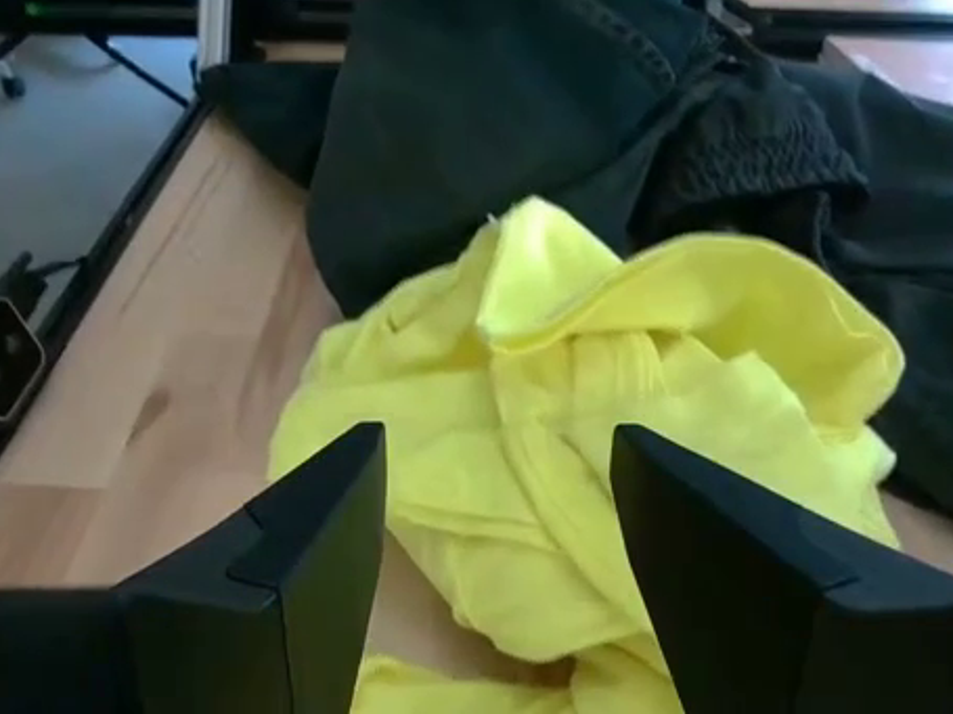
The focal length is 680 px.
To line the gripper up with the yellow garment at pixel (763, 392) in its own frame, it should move 3.5 in to the right and 1.3 in down.
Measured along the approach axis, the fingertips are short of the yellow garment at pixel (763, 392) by 3.8 in.
